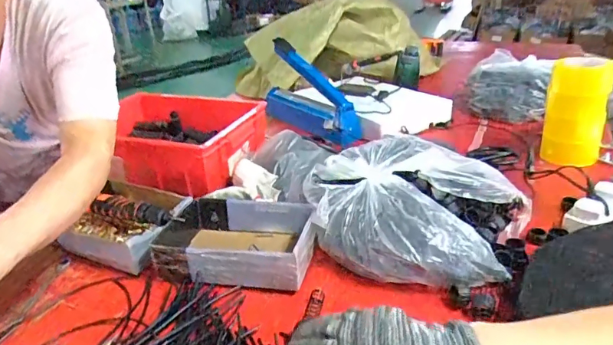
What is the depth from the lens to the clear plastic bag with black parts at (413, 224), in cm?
78.3
